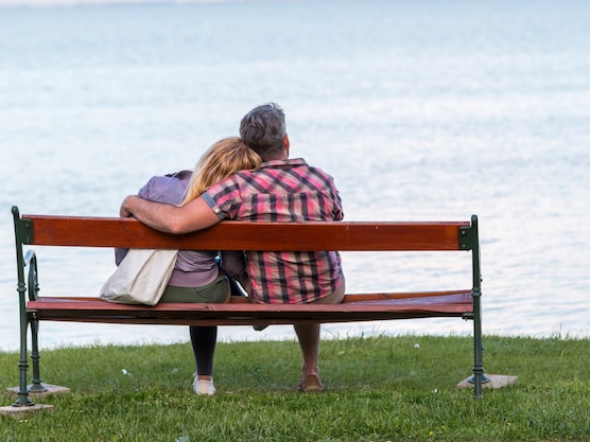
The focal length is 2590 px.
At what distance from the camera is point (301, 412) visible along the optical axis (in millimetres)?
11398

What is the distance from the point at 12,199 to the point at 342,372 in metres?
23.0

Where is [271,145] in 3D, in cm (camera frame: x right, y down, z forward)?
(-12, -37, 1266)

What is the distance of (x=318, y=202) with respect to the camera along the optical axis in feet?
40.8

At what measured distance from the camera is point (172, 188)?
12674 millimetres

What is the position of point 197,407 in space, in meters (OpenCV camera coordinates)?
(-0.44, 0.85, 11.85)

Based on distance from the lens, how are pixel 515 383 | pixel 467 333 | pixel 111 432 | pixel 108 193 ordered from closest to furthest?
pixel 111 432, pixel 515 383, pixel 467 333, pixel 108 193

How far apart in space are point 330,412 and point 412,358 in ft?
15.8

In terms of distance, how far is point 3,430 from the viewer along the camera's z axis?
443 inches

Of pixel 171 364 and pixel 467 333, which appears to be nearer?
pixel 171 364

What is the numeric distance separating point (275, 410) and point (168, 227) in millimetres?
1021

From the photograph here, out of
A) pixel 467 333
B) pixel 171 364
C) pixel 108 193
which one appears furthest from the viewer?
pixel 108 193

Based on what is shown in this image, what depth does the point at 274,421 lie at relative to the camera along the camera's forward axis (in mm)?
11063

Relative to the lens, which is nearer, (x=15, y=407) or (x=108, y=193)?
(x=15, y=407)

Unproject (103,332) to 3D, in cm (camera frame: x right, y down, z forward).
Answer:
(-164, 96, 2222)

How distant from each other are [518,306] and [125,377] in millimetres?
7744

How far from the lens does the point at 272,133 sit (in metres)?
12.6

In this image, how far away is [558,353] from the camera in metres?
16.3

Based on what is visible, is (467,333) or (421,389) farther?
(467,333)

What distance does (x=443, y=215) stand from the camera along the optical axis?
31.2 meters

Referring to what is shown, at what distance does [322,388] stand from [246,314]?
1.58 metres

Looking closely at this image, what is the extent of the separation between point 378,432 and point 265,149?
2306 mm

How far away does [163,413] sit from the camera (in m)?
11.5
